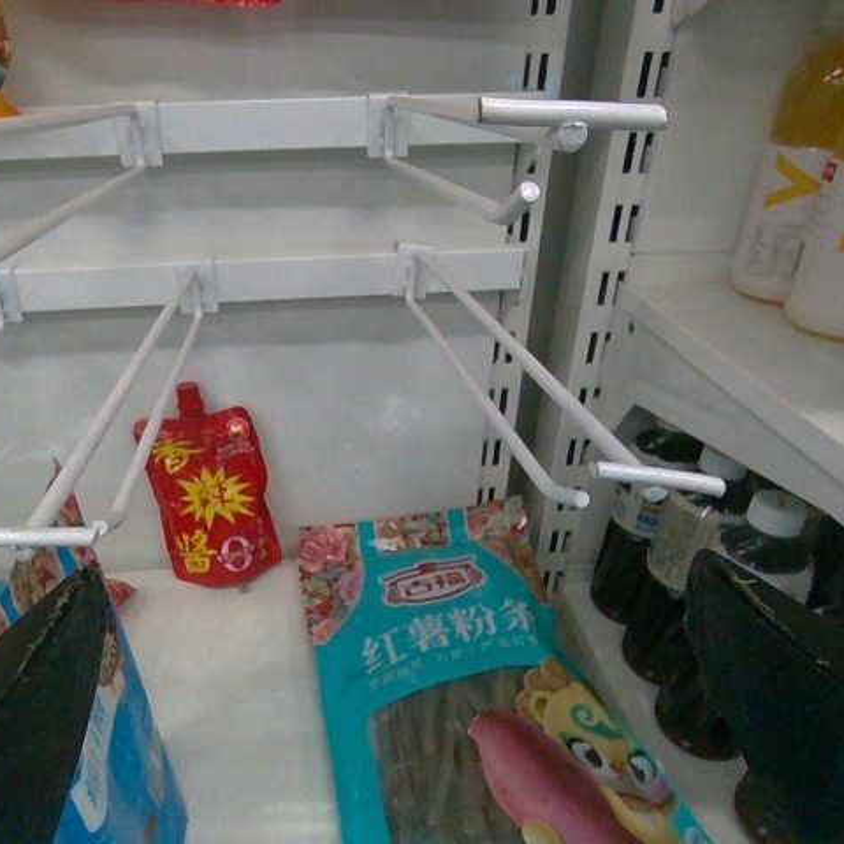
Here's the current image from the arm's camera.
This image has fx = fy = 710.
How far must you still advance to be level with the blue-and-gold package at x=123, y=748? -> around 15.4 cm
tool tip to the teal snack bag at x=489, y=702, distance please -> around 36.9 cm
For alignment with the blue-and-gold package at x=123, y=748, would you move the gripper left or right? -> left
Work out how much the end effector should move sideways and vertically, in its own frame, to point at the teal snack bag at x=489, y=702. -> right 9.1 cm; down 28.7 cm
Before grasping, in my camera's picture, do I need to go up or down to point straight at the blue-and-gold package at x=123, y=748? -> down
